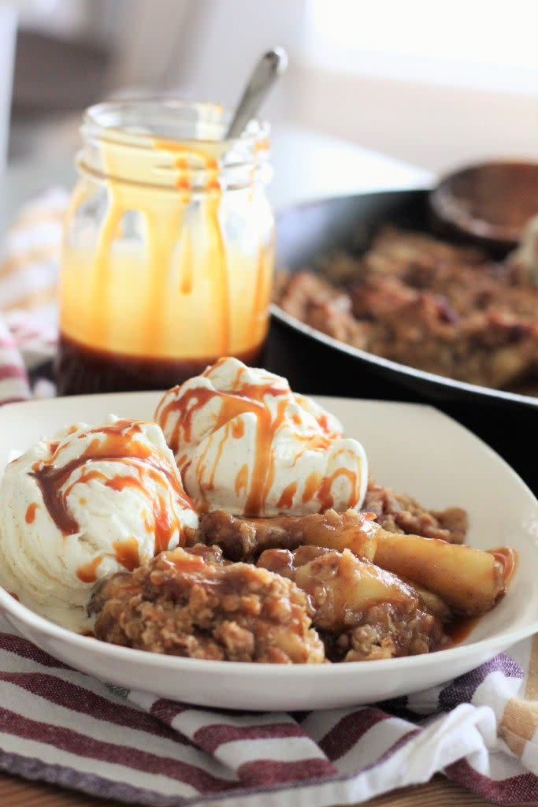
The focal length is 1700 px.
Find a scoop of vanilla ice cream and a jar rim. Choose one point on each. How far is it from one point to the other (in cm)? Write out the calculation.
Scoop of vanilla ice cream: pixel (260, 445), depth ≈ 54.2 cm
Jar rim: pixel (168, 105), depth ≈ 68.1 cm
Gap in the image plane ≈ 13.8 cm
Depth gap = 68.1 - 54.2 = 13.9 cm
Straight-line distance = √(gap in the image plane² + depth gap²) = √(13.8² + 13.9²) = 19.6 cm
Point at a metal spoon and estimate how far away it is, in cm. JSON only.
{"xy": [257, 89], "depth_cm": 64.1}
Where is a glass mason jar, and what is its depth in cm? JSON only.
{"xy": [163, 246], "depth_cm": 64.3}
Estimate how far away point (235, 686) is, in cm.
47.6
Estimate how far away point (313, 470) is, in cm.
54.4
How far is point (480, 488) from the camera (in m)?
0.586
